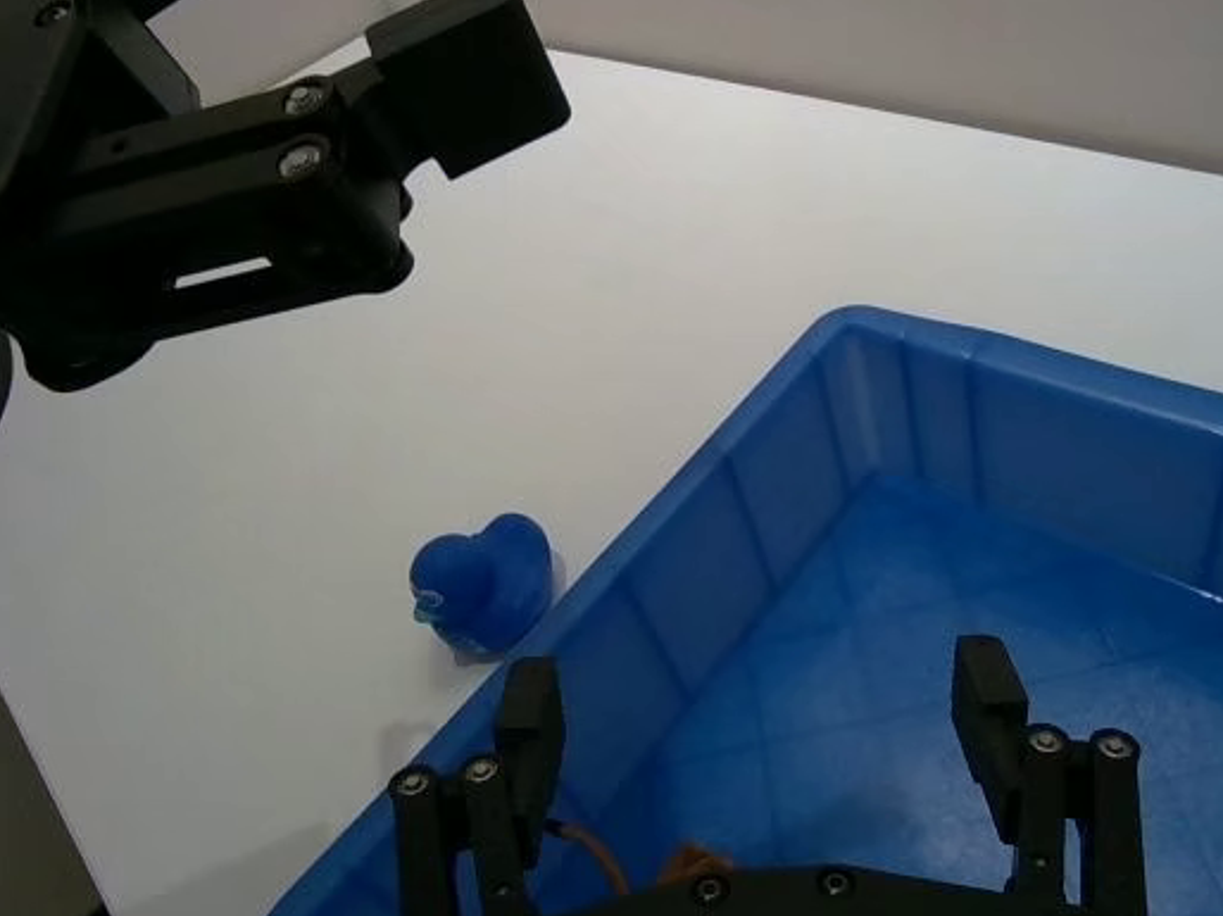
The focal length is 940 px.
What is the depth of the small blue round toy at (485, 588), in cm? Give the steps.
Real size ~ 4.8 cm
Edge pixels: (416, 613), (551, 566)
Size in pixels = sqrt((551 - 416)**2 + (613 - 566)**2) = 143 px
Depth = focal length * real size / size in pixels = 940 * 4.8 / 143 = 31.6 cm
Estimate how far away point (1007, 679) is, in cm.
16.1
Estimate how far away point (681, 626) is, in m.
0.283
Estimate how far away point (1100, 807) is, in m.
0.140
